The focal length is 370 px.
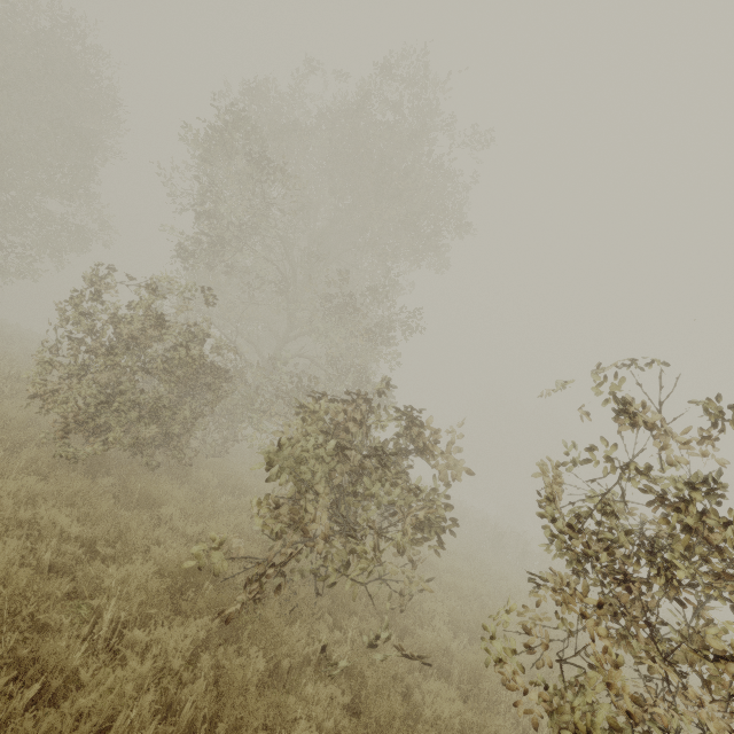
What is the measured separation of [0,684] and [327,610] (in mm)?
4352

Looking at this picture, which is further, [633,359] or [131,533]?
[131,533]

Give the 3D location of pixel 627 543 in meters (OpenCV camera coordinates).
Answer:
(1.66, 1.12, 2.33)

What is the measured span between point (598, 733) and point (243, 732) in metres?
2.63

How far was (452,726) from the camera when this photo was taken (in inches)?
156

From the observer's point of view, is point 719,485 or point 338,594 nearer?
point 719,485

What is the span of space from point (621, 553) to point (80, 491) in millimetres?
6816

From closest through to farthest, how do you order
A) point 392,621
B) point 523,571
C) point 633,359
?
1. point 633,359
2. point 392,621
3. point 523,571

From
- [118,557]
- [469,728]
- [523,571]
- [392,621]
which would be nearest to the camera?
[469,728]

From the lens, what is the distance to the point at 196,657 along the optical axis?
4.04m

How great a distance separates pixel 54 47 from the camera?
16266mm

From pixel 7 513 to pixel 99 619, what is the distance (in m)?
1.71

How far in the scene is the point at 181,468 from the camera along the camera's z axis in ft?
29.1

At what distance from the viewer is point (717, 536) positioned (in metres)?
2.07

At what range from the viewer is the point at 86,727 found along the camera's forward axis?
8.15 ft

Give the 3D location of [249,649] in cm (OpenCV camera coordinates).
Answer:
(-125, 302, 391)

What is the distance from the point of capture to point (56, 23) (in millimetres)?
15789

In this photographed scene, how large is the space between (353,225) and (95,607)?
16.3 metres

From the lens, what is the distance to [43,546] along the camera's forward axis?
408 centimetres

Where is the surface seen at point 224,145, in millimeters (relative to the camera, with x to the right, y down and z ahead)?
(-4626, -7190, 11891)

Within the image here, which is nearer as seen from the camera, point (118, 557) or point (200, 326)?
point (118, 557)

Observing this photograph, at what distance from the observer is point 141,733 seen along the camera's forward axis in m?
2.75
